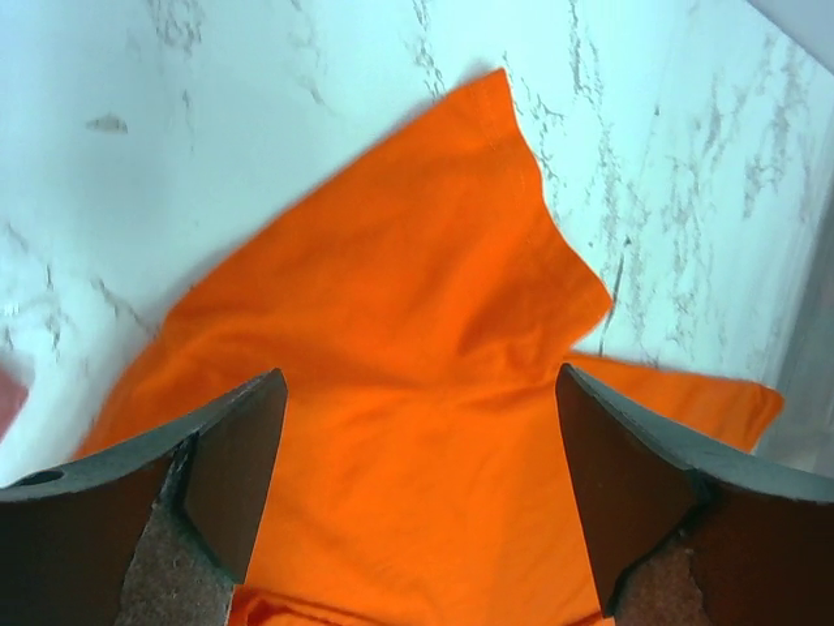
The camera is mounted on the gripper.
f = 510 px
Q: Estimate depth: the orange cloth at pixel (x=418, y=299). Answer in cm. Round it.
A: 25 cm
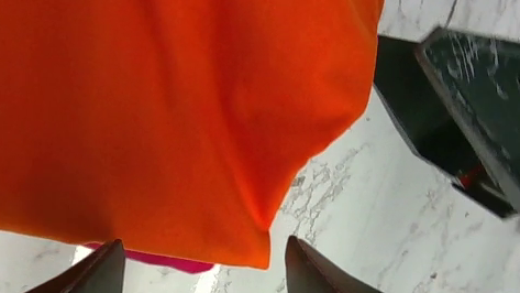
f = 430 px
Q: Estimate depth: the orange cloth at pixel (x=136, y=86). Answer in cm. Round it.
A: 16 cm
